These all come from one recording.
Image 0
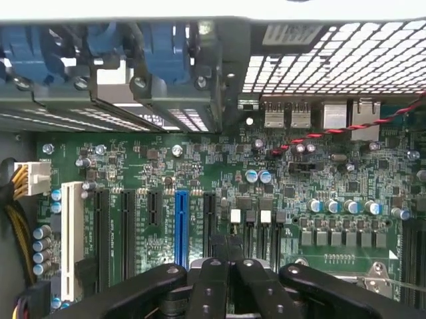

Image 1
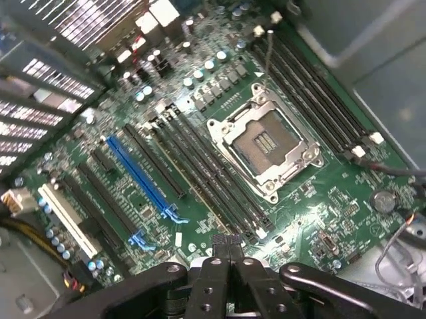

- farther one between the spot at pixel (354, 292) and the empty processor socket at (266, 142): The empty processor socket at (266, 142)
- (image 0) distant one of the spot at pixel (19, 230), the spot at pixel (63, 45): The spot at pixel (19, 230)
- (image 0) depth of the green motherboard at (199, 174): 19.7 cm
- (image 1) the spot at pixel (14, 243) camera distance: 24.0 cm
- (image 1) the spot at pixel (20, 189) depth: 27.2 cm
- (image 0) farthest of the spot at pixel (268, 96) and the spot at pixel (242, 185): The spot at pixel (242, 185)
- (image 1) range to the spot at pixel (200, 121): 26.1 cm
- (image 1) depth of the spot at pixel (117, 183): 26.7 cm
